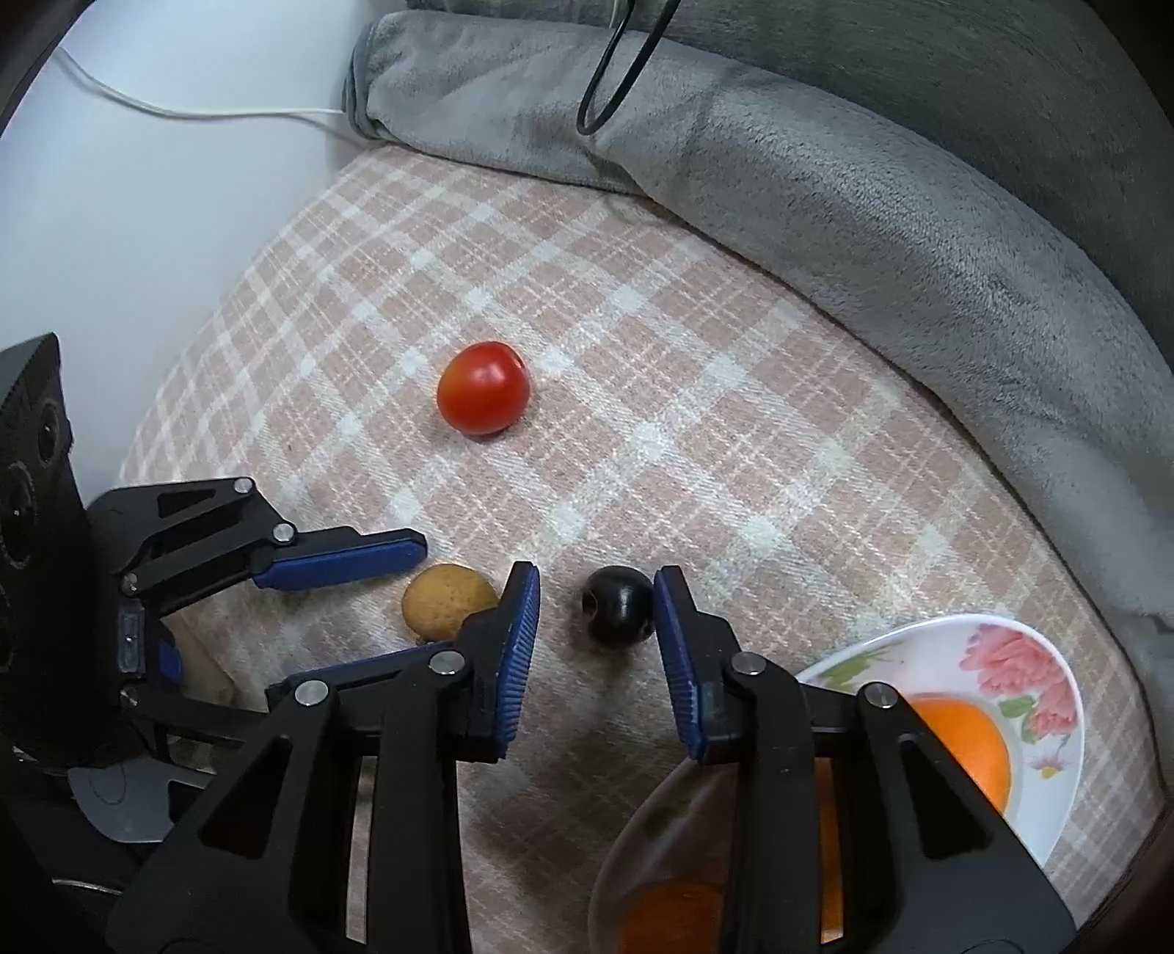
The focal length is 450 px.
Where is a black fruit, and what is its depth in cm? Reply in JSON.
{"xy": [618, 606], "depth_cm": 11.8}
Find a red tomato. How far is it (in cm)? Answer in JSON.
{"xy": [483, 387], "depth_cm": 14.1}
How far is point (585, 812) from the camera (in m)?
0.117
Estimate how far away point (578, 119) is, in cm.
14.6
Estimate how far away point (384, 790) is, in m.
0.045
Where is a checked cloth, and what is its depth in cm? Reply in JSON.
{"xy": [661, 353], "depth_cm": 16.0}
